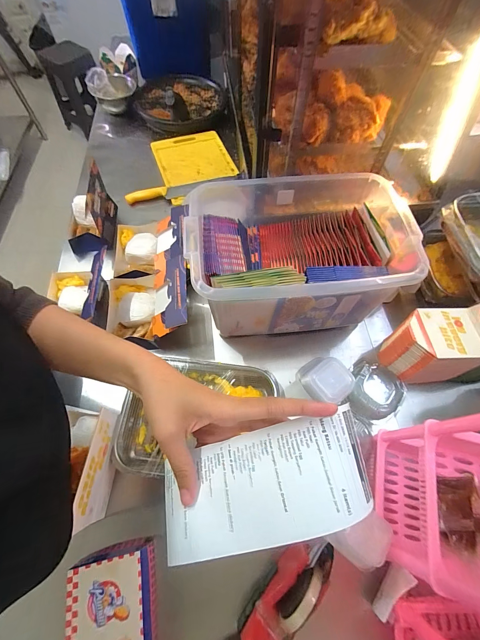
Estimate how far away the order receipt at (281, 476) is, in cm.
22.7
